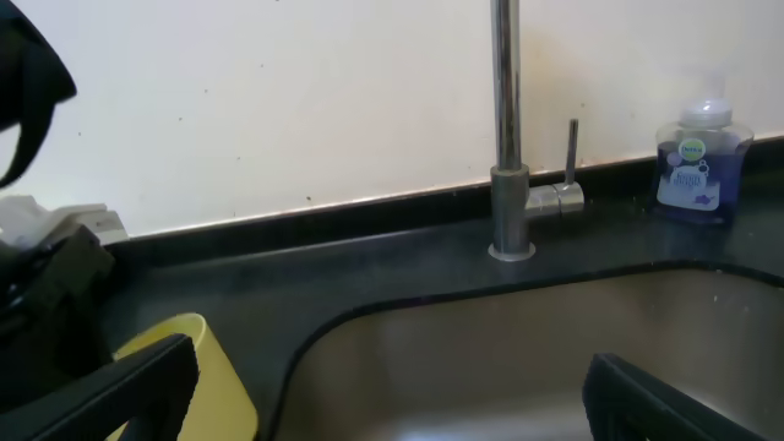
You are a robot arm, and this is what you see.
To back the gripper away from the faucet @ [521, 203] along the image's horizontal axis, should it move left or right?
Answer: left
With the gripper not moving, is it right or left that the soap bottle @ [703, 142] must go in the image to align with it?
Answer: left
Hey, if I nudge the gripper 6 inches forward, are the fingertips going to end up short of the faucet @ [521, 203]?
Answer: yes
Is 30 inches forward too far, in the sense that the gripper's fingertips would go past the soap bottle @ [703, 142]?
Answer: yes
